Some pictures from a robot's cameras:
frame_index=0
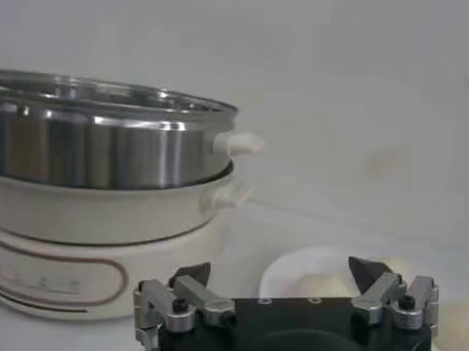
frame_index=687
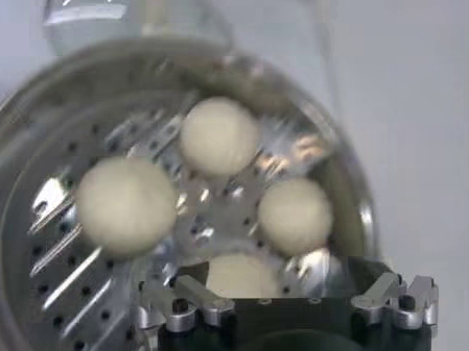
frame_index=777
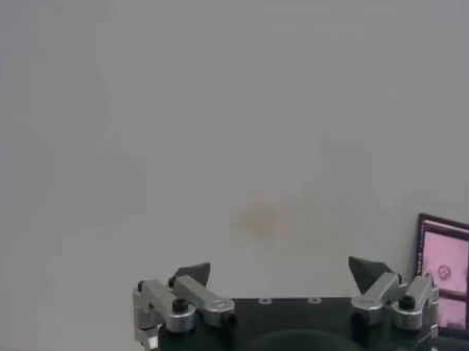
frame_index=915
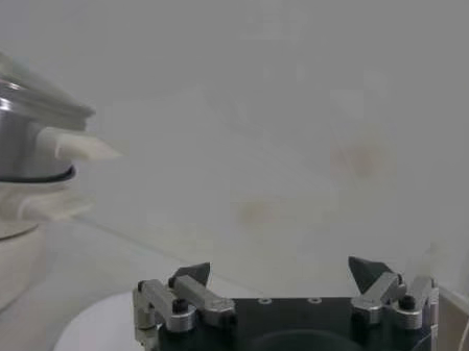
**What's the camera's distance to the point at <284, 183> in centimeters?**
The camera is 65.9 centimeters from the point at <284, 183>.

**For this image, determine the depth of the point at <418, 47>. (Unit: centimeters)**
Its depth is about 64.0 centimeters.

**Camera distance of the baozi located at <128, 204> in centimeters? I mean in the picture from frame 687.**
The baozi located at <128, 204> sits about 26.4 centimeters away.

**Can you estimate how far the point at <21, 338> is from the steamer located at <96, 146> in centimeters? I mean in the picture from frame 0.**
Roughly 18.8 centimeters.

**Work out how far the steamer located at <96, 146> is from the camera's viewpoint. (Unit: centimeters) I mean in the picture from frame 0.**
I'd estimate 27.8 centimeters.

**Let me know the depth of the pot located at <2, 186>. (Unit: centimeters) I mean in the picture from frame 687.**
Looks like 25.4 centimeters.

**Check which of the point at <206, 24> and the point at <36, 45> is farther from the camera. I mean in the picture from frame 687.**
That's the point at <206, 24>.

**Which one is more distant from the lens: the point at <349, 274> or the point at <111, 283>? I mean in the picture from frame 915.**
I think the point at <349, 274>.

